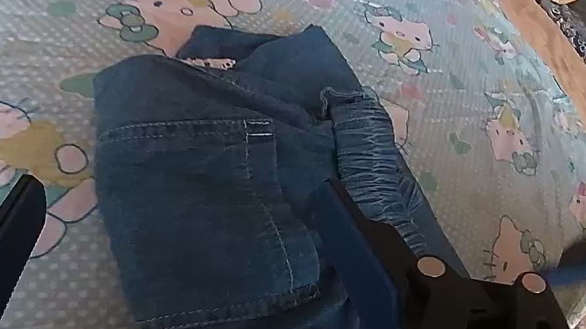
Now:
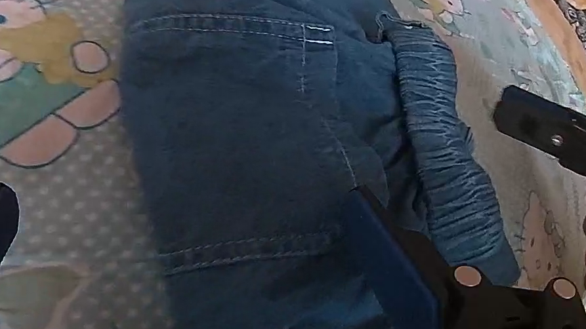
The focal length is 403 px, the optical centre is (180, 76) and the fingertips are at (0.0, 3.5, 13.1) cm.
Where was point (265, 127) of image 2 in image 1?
[208, 220]
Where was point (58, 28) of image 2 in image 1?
[42, 135]
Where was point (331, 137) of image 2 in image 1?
[269, 222]
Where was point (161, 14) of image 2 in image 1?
[123, 125]
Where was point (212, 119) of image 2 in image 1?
[167, 215]
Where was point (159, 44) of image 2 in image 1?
[123, 152]
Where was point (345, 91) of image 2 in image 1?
[286, 174]
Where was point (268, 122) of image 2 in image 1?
[212, 216]
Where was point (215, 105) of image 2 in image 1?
[170, 202]
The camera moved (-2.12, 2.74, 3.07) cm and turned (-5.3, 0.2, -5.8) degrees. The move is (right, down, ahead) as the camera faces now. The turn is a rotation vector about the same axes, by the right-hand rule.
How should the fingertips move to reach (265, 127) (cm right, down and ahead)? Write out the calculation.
Match in image 1: (208, 220)
Lens distortion: small
Without the rotation = (208, 220) rotated by (5.3, -0.2, 5.8) degrees = (193, 181)
Parallax in x = 193 - 265 = -72 px
Pixels from centre = 193 - 180 = 13 px
Depth = (focal length × move right - pixels from centre × move ahead) / parallax = (403 × (-2.12) - 13 × 3.07) / (-72) = (-854.36 - 39.91) / (-72) = -894.27 / (-72) = 12.4 cm
Right of the camera = (x - centre x) × depth / focal length = (265 - 180) × 12.4 / 403 = 2.6 cm
Down from the camera = (y - centre y) × depth / focal length = (127 - 76) × 12.4 / 403 = 1.6 cm
From the fingertips = (right, down, depth) - fingertips = (2.6, 1.6, 12.4) - (0.0, 3.5, 13.1) = (2.6, -1.9, -0.7) cm
Between the fingers? no
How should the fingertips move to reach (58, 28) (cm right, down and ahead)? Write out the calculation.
Match in image 1: (42, 135)
Lens distortion: too large to triangulate
Estimated depth ≈ 18.1 cm
Right of the camera ≈ -5.7 cm
Down from the camera ≈ -2.3 cm
From the fingertips = (right, down, depth) - fingertips = (-5.7, -2.3, 18.1) - (0.0, 3.5, 13.1) = (-5.7, -5.8, 5.0) cm
Between the fingers? no
